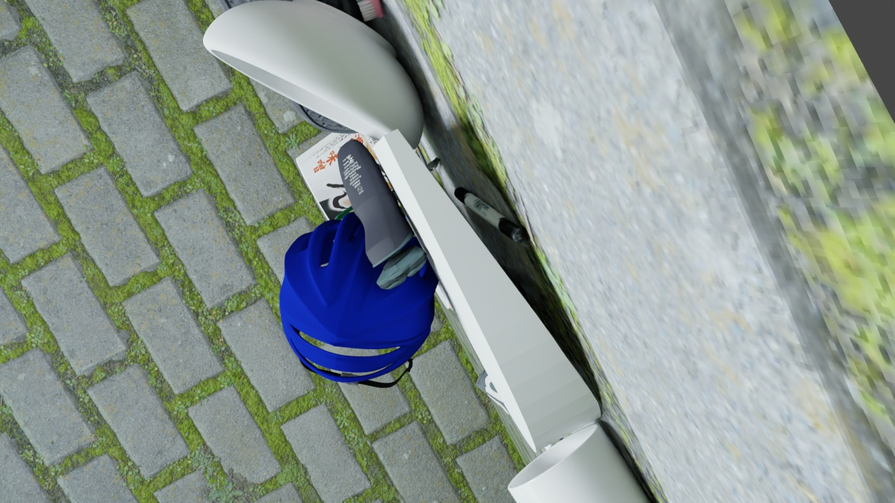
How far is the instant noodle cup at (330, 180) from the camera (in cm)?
73.0
